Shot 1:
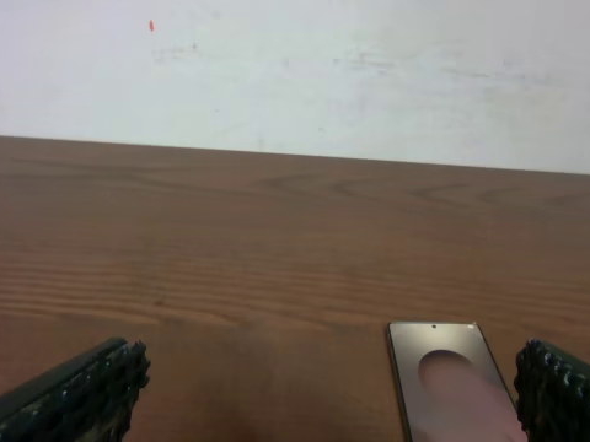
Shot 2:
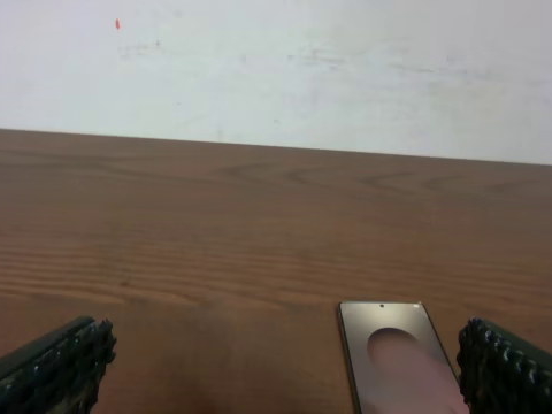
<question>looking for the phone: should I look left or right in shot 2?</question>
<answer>right</answer>
